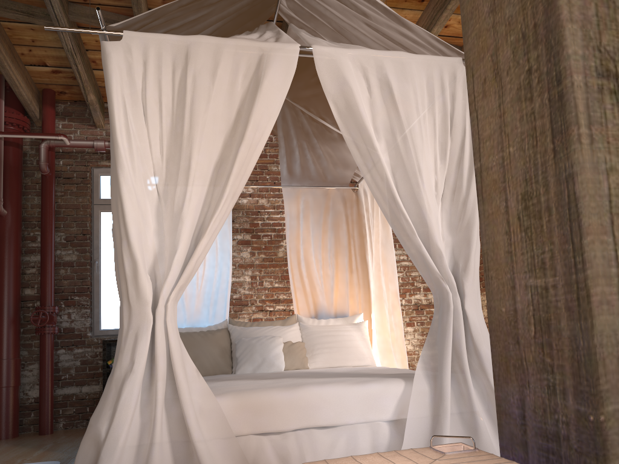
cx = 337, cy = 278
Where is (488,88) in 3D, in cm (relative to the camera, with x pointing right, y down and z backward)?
(28, -35, -98)

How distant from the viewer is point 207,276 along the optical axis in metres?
4.43

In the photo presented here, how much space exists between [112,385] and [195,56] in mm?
1454

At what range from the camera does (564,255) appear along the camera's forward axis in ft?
2.58

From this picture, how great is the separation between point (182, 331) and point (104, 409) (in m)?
2.23

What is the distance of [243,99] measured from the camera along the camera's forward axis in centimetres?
245

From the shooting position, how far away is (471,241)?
256 centimetres

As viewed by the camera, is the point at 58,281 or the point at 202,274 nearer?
the point at 202,274

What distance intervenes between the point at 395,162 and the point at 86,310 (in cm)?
406

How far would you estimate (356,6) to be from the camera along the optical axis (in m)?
2.81

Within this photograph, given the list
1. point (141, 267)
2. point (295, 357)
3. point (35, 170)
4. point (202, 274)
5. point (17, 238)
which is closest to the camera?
point (141, 267)

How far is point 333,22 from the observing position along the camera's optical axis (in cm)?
303

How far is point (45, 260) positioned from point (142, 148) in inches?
136

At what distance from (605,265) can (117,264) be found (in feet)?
6.67

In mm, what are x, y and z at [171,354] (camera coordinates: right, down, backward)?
(-676, 317, -2201)

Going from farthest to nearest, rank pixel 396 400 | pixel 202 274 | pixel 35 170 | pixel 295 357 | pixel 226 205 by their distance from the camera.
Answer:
pixel 35 170, pixel 202 274, pixel 295 357, pixel 396 400, pixel 226 205

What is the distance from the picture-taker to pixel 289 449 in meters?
2.35

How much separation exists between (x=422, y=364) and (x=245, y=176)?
4.03 feet

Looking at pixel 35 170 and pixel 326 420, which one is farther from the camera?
pixel 35 170

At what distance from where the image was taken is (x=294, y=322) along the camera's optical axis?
4.57 metres

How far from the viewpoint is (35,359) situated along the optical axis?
17.1 ft

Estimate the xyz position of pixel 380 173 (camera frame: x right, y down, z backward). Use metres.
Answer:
(0.21, -0.50, -2.53)

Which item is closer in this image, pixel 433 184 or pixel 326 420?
pixel 326 420
